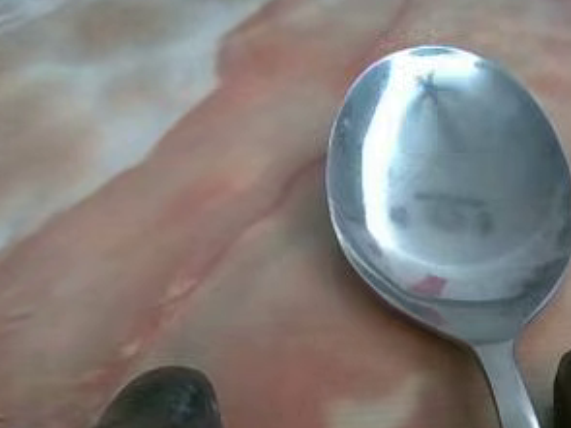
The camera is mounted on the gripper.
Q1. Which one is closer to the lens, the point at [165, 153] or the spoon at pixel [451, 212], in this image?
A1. The spoon at pixel [451, 212]

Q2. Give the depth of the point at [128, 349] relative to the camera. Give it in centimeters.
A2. 12.5 centimeters

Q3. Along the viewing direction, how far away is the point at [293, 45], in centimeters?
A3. 19.2 centimeters

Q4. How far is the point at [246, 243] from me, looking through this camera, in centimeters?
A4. 14.0 centimeters

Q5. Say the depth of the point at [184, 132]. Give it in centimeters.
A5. 16.9 centimeters

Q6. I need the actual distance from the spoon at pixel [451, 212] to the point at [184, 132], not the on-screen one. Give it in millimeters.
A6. 66 millimeters

